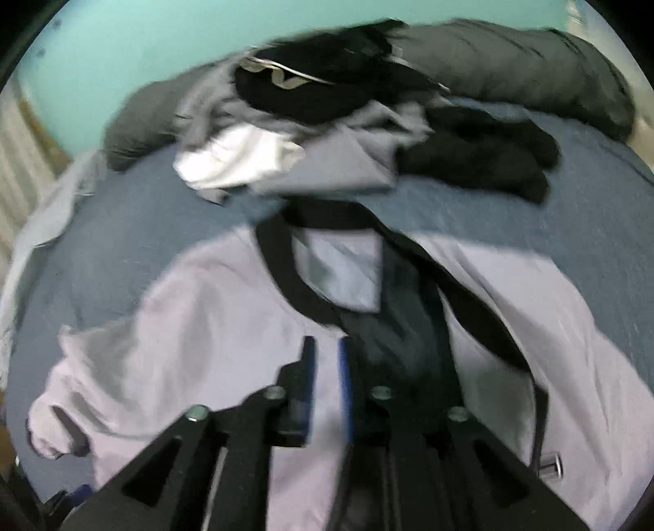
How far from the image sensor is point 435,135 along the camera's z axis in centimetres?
26.7

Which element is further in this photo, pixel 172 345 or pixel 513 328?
pixel 172 345

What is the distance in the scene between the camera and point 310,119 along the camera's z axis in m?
0.284

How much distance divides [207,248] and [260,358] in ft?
0.445

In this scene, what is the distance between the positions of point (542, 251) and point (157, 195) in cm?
64.5

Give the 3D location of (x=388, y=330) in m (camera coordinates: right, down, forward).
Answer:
(0.043, 0.034, 0.174)

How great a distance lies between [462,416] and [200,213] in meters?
0.391

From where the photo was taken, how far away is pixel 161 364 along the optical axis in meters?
0.170

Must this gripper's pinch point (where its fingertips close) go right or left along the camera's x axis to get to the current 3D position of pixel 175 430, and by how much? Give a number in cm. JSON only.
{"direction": "left", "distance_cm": 4.7}

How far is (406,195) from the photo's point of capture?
10.71 inches

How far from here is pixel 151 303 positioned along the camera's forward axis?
0.209m

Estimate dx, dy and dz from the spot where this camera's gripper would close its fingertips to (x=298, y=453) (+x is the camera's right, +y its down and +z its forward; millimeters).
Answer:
(-20, 72, 4)

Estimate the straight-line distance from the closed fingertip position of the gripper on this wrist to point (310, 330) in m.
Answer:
0.052

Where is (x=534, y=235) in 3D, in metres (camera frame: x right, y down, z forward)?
(0.224, -0.051, 0.205)

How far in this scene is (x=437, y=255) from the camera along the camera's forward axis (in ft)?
0.586

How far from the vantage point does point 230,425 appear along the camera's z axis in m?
0.066

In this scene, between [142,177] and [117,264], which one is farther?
[142,177]

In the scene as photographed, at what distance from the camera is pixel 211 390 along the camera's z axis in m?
0.163

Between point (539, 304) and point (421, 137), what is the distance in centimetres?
25.1

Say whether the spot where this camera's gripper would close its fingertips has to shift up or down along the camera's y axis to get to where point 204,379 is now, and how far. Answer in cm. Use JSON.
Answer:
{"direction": "down", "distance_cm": 3.8}

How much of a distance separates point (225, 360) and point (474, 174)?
31.8cm

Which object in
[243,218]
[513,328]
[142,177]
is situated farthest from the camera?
[142,177]

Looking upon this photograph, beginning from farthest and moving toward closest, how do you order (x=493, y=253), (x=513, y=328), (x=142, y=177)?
(x=142, y=177) > (x=493, y=253) > (x=513, y=328)

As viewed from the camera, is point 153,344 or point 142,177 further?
point 142,177

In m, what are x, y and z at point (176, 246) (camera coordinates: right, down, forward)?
(-0.217, -0.051, 0.312)

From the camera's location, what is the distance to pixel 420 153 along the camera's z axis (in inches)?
10.09

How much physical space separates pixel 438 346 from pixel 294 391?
0.117 metres
